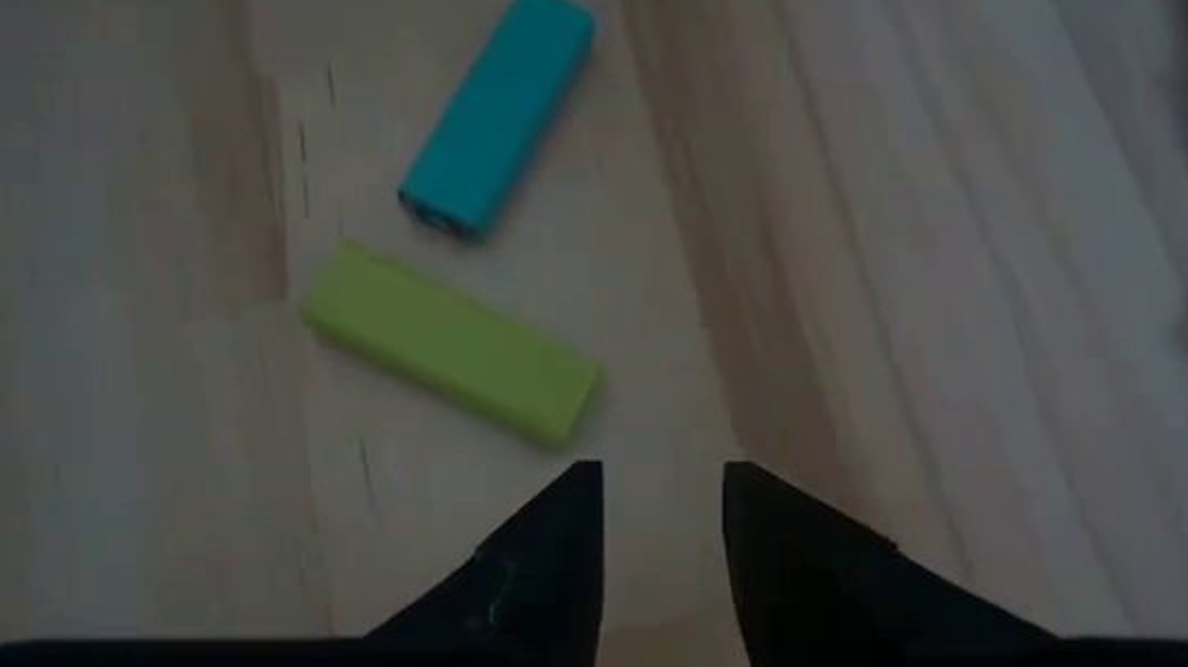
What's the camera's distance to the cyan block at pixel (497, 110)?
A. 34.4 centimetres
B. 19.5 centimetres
B.
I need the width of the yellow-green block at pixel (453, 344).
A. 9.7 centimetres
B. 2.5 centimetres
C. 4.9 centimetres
B.
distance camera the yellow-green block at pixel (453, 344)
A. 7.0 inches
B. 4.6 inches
A.
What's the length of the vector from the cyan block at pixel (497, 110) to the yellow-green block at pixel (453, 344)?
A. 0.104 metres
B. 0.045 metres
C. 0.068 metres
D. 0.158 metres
C.
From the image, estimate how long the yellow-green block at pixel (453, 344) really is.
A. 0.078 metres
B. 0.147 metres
A.
